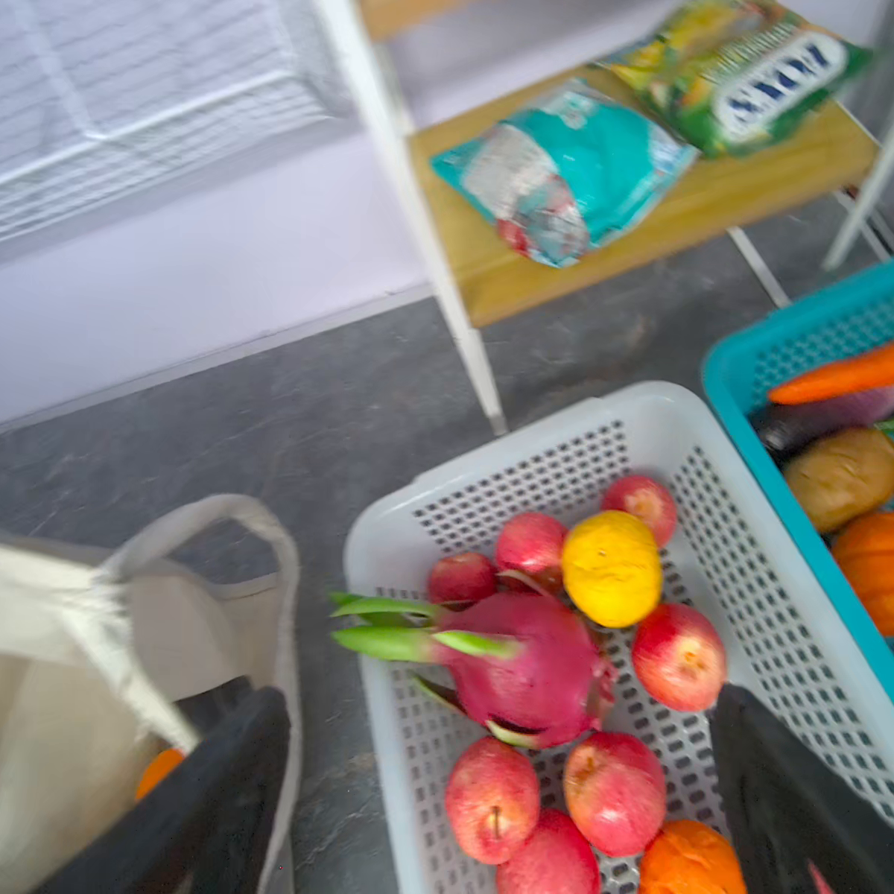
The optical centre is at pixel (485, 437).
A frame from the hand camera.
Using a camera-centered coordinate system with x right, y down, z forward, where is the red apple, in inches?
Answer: (4.5, 5.3, 12.4)
